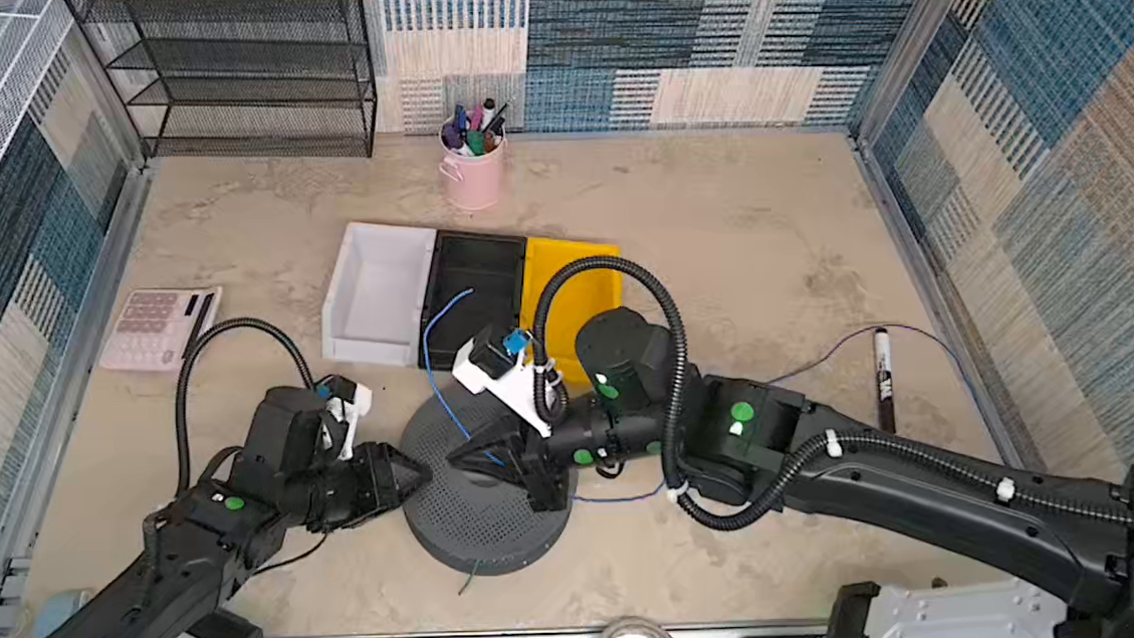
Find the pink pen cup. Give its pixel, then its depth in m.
(477, 183), 1.104 m
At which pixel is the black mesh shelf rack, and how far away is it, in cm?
(222, 42), 112.8 cm
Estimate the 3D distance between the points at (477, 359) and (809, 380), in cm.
56.5
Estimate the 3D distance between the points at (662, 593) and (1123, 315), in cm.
55.8
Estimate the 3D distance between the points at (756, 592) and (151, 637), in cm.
60.3
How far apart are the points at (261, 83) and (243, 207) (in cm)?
19.6
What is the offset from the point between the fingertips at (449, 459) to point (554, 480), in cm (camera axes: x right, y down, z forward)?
8.5, -0.5, -6.5
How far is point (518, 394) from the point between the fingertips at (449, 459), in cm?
11.5
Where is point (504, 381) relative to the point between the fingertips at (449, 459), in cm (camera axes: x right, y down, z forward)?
4.5, -8.4, -7.1
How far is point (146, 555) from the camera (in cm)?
55.3
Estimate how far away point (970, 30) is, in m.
1.03
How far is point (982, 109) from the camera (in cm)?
100.5
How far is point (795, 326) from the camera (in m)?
1.01
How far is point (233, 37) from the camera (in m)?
1.12
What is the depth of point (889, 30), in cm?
114.7
